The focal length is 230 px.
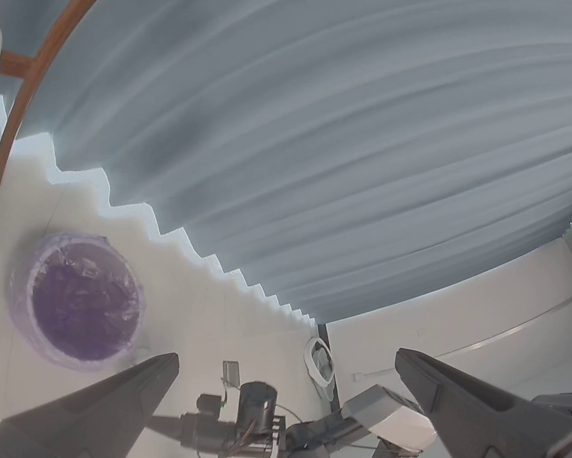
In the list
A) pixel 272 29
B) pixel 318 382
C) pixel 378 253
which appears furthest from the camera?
pixel 318 382

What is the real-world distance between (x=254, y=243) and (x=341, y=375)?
6.016 ft

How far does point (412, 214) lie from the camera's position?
0.92 metres

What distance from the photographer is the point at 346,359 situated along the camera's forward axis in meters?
2.06

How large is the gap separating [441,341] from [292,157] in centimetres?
222.4

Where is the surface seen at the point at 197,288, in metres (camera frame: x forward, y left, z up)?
(0.931, 0.376, -0.248)

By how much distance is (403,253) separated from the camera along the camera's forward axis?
119.8 centimetres

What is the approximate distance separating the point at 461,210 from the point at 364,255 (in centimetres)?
53.0

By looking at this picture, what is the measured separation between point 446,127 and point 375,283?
117.6 cm

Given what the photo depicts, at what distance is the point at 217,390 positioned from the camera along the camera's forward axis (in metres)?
0.79

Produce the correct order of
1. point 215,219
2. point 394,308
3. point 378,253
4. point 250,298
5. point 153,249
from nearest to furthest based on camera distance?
point 153,249 < point 215,219 < point 378,253 < point 250,298 < point 394,308

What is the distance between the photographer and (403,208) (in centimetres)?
89.0

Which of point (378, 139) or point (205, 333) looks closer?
point (378, 139)

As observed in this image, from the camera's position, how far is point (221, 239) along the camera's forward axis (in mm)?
924

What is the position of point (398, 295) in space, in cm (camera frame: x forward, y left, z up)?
(183.1, -96.6, -56.2)

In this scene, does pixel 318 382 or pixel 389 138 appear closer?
pixel 389 138

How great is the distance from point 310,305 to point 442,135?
4.683 feet

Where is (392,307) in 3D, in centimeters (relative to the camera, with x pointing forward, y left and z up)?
(210.7, -105.3, -76.4)

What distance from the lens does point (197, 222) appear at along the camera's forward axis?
2.991 feet

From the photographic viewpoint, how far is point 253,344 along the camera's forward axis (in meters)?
1.16

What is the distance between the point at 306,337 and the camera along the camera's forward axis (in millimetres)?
1931

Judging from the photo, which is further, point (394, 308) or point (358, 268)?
point (394, 308)

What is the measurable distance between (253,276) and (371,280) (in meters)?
0.75
